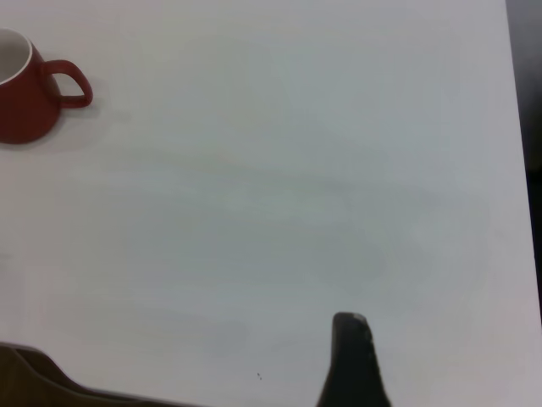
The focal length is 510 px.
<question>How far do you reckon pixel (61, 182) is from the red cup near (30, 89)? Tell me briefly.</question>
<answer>A straight line from pixel (61, 182) to the red cup near (30, 89) would be 9.5 centimeters long.</answer>
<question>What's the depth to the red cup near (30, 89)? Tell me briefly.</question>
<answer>Along the camera's viewing axis, the red cup near (30, 89) is 48.9 centimeters out.</answer>
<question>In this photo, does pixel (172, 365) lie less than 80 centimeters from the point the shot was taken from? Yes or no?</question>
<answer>Yes.</answer>
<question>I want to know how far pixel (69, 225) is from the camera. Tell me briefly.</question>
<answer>Looking through the camera, pixel (69, 225) is about 50.5 centimeters away.</answer>
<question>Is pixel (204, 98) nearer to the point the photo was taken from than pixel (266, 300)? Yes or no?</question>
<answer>No.</answer>
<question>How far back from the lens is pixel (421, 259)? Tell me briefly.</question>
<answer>Pixel (421, 259) lies at roughly 50.0 centimeters from the camera.</answer>
